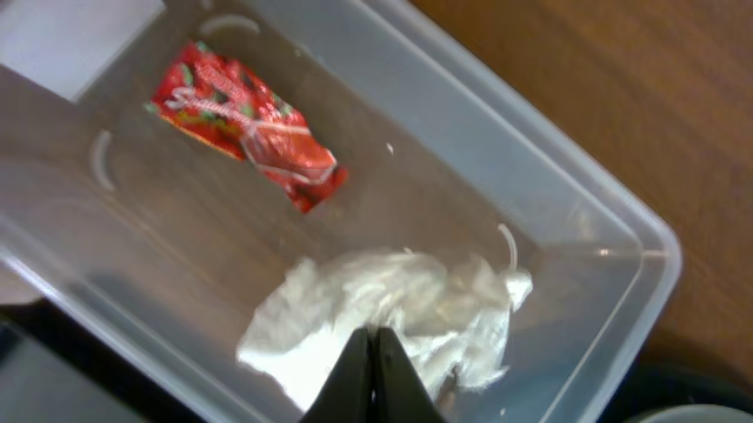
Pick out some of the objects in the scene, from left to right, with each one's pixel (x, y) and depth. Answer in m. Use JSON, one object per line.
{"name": "white paper piece", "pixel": [62, 47], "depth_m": 0.205}
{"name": "clear plastic container", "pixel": [165, 247], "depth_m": 0.248}
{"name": "red candy wrapper", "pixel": [215, 100], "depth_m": 0.247}

